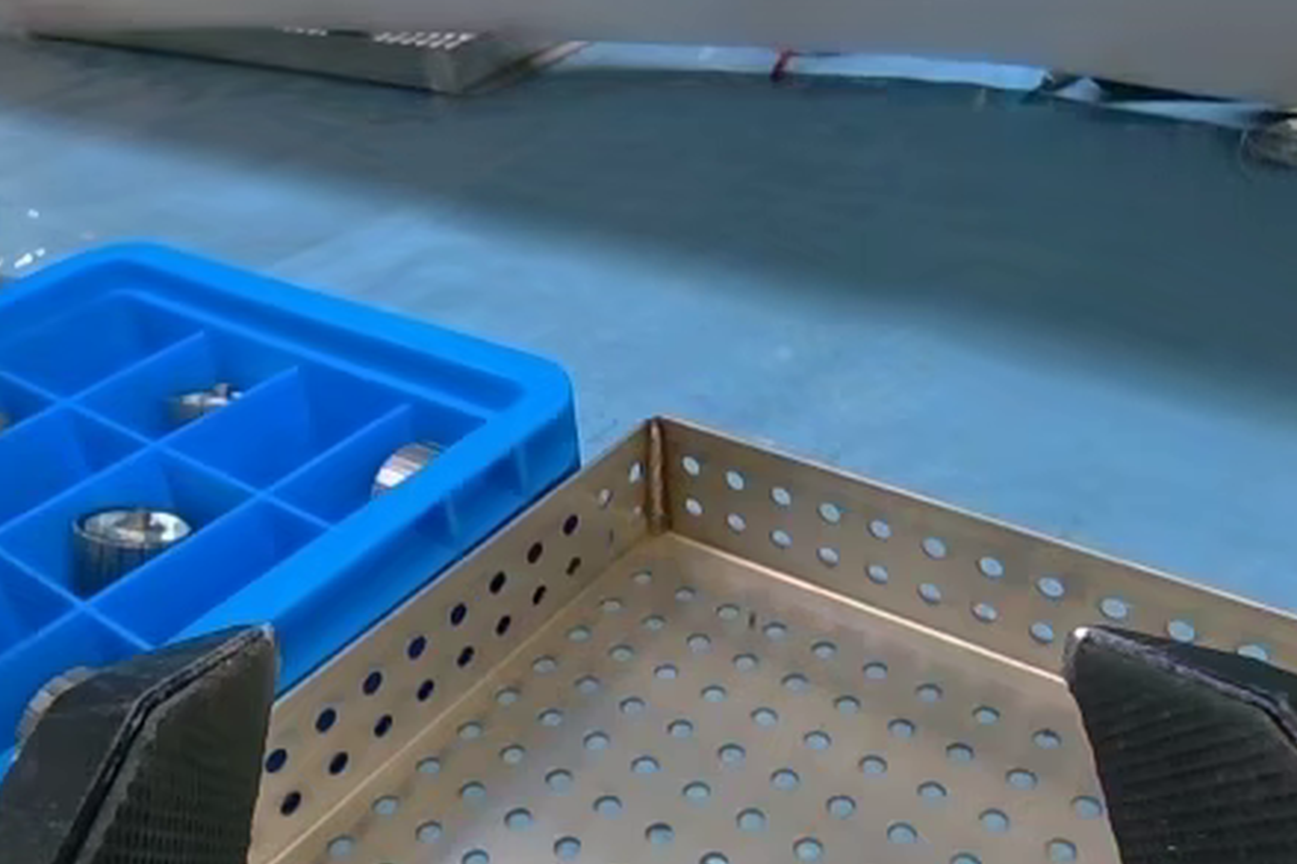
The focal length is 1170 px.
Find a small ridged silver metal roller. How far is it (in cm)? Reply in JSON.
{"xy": [116, 538], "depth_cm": 31.7}
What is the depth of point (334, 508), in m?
0.33
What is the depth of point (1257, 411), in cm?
35.4
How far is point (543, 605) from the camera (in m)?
0.31
